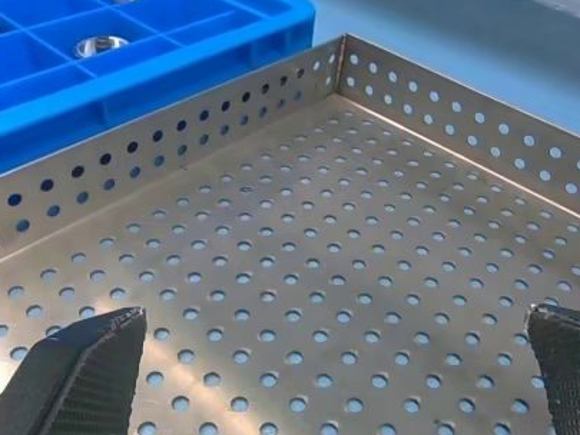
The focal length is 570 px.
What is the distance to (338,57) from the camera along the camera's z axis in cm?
38.8

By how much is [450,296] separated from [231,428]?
4.80 inches

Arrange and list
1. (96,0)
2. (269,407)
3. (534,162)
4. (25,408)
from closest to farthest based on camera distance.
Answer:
(25,408)
(269,407)
(534,162)
(96,0)

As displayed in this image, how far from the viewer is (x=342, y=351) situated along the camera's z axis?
0.778 feet

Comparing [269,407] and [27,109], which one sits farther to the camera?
[27,109]

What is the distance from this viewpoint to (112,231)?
11.18 inches

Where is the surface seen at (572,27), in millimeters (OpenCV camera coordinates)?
(238, -159, 495)

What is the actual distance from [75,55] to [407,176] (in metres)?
0.234

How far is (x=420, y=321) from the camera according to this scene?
254 millimetres

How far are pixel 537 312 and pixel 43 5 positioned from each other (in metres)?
0.413

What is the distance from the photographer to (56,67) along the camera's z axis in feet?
1.064

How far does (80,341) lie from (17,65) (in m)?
0.337

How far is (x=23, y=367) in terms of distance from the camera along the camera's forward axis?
71mm

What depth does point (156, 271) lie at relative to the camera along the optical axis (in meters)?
0.265

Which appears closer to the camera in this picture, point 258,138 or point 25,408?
point 25,408

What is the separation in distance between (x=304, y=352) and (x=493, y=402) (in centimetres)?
7.8

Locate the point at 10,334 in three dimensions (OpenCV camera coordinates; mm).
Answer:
(-117, 49, 230)

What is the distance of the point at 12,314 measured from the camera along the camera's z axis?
23.8cm

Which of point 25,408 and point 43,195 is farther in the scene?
point 43,195

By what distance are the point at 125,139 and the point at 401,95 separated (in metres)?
0.177

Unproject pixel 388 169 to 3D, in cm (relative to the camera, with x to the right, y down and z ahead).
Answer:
(5.8, -2.8, 33.9)

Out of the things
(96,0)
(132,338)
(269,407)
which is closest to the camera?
(132,338)

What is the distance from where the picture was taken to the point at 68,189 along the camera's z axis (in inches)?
10.79
